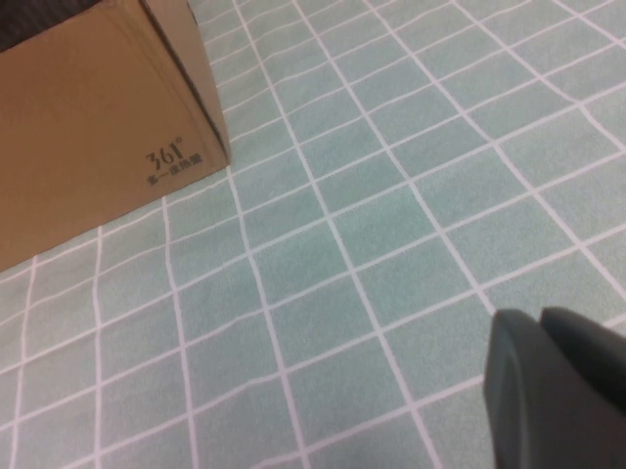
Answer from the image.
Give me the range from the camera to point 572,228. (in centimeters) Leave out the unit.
23.9
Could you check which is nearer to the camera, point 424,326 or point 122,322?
point 424,326
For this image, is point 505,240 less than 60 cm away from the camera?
Yes
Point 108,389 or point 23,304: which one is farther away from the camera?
point 23,304
